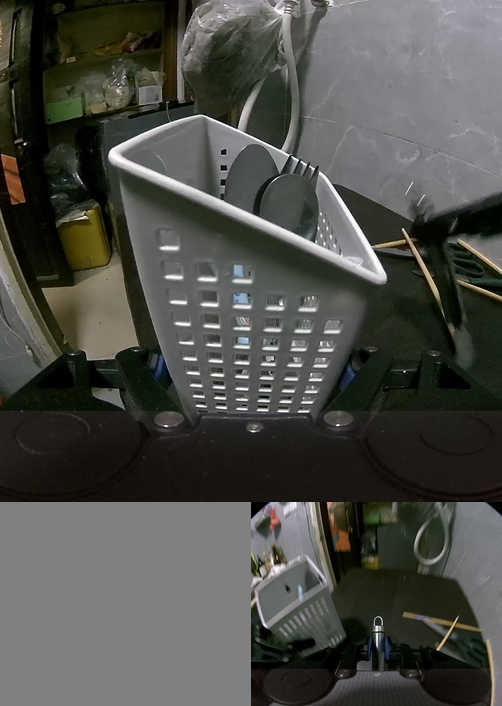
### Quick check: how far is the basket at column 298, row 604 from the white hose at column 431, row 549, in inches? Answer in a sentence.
A string stretched from the basket at column 298, row 604 to the white hose at column 431, row 549 would measure 28.1 in.

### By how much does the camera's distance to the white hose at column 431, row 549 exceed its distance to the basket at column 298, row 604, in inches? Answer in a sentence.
The extra depth of the white hose at column 431, row 549 over the basket at column 298, row 604 is 17.5 in.

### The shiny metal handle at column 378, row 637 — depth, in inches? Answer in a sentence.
The distance between the lens and the shiny metal handle at column 378, row 637 is 5.1 in.

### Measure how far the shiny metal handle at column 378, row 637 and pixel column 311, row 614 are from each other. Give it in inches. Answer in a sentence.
A straight line from the shiny metal handle at column 378, row 637 to pixel column 311, row 614 would be 4.0 in long.

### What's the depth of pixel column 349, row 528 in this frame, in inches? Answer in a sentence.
The picture puts pixel column 349, row 528 at a depth of 48.6 in.

